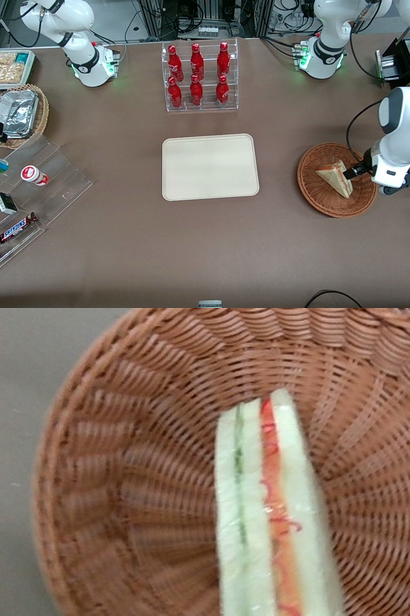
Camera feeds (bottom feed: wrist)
> Depth reading at the sandwich at pixel x=271, y=542? Answer in cm.
24
> How far away does pixel x=73, y=544 sit from the point where this was shot? Answer in cm.
33
> Depth reading at pixel x=376, y=464? Answer in cm.
30
> What distance is pixel x=94, y=321 from the camera at? Answer in cm.
34
> Farther one, pixel x=328, y=309 or pixel x=62, y=451?
pixel x=62, y=451
> What is the distance between the camera and pixel x=280, y=373? Answer in cm.
30
